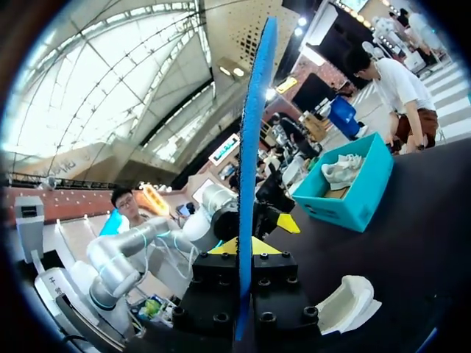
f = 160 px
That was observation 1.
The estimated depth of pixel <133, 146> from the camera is 469 centimetres.
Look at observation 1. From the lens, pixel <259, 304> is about 5 centimetres away.
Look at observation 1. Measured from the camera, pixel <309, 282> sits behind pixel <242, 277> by 29 centimetres.
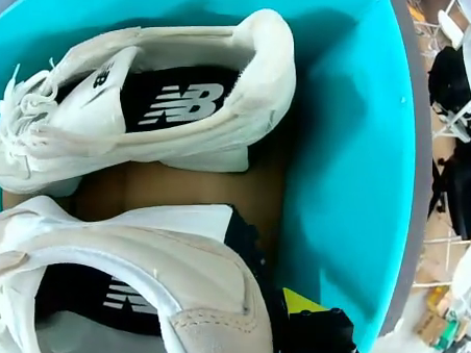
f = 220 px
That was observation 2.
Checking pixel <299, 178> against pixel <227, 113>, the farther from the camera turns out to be pixel <299, 178>.
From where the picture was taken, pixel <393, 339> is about 105 centimetres away.
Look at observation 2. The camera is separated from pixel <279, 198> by 20 centimetres.
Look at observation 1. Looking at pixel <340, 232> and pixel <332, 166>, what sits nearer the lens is pixel <340, 232>.
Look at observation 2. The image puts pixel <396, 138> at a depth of 7 centimetres.
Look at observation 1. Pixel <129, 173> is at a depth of 519 centimetres.
